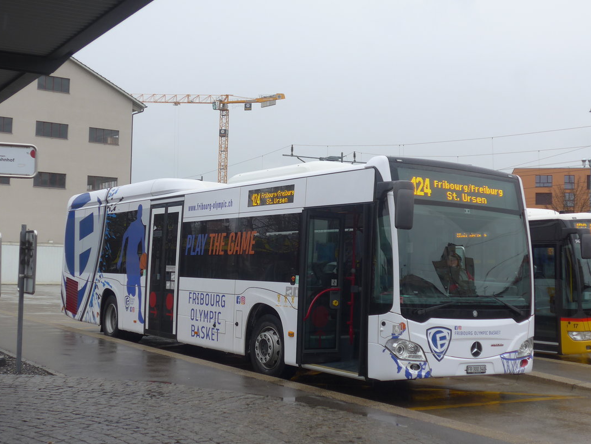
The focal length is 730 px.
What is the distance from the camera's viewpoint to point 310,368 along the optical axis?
9.68 m

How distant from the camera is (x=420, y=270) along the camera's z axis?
28.6 feet

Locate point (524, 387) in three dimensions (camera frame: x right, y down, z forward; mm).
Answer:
(3338, 2408, 10598)

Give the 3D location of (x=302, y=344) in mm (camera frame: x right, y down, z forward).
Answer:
(88, 1644, 9770)

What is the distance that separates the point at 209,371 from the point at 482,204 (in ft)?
14.5

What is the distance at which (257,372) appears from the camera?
10.7 metres

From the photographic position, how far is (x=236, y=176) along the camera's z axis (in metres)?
12.6

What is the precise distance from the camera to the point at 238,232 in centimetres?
1152

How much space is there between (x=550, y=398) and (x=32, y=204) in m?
43.6

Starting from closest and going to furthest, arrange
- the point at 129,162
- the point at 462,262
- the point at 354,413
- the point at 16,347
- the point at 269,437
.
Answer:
the point at 269,437 → the point at 354,413 → the point at 462,262 → the point at 16,347 → the point at 129,162

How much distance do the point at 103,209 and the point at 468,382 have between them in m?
8.92

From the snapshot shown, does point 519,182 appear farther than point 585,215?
No

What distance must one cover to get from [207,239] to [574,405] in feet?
20.5

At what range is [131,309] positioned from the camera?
47.2ft

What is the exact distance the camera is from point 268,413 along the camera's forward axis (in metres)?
7.46

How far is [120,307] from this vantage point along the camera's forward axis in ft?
48.8

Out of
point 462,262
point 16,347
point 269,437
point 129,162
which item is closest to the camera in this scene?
point 269,437

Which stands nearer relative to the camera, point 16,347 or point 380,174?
point 380,174

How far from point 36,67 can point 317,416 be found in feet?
14.9

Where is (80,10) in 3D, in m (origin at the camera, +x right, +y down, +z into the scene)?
(-1.84, -1.80, 6.18)

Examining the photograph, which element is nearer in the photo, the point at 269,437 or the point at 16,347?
the point at 269,437

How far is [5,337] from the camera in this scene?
14.5 meters

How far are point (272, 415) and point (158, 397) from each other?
1594 mm
